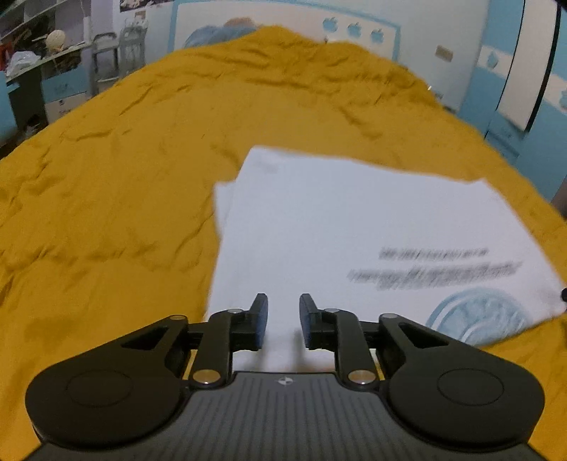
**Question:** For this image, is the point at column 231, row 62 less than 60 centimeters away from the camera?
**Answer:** No.

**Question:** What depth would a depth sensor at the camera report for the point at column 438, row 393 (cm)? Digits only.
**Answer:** 5

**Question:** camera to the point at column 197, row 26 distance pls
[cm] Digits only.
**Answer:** 120

